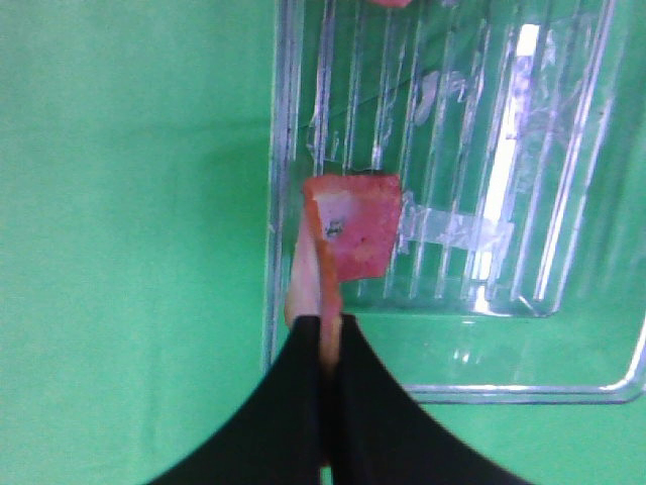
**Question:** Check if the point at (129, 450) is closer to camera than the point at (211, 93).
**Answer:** No.

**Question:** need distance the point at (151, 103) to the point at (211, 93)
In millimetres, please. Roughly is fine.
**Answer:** 21

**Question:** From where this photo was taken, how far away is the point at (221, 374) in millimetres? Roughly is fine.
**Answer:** 217

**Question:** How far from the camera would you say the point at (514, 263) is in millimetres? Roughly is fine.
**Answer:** 210

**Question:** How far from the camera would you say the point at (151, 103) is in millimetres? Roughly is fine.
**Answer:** 178

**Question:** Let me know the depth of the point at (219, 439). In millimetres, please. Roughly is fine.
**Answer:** 70

